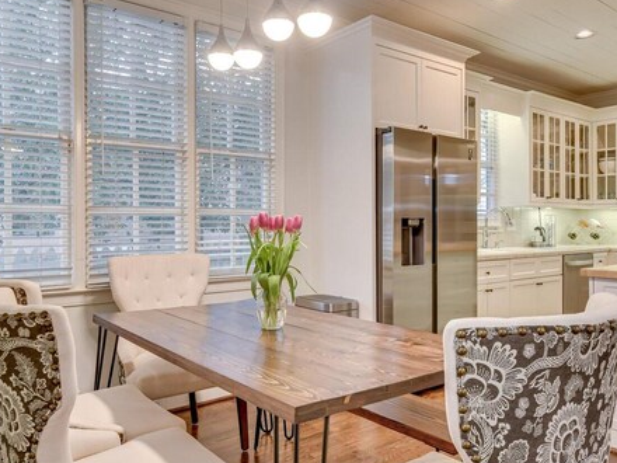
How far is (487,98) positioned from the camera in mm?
4877

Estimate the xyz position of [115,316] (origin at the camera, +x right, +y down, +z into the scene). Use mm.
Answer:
(-885, 388, 2389)

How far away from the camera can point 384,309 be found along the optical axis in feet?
11.7

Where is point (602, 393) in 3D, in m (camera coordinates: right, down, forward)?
(0.58, 0.32, 1.00)

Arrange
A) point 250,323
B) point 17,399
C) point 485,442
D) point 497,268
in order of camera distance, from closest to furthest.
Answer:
point 485,442 < point 17,399 < point 250,323 < point 497,268

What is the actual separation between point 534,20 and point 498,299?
233cm

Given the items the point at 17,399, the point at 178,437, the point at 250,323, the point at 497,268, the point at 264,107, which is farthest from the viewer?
the point at 497,268

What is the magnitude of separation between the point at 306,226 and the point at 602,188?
407 cm

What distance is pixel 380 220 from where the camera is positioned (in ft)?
11.7

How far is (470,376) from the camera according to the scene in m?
0.88

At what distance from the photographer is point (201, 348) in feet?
5.77

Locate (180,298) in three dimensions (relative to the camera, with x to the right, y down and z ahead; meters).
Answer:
(-0.78, 0.40, 3.15)

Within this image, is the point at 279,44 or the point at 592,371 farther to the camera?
the point at 279,44

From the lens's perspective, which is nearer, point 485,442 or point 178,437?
point 485,442

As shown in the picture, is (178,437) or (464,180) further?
(464,180)

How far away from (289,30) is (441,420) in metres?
1.66

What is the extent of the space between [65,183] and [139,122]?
58 cm

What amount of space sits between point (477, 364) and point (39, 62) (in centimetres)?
290

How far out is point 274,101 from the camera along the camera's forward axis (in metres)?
3.80

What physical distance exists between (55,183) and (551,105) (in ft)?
16.3

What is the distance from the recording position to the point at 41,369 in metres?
1.19

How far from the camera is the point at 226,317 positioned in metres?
2.32

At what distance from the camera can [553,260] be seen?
16.4 feet
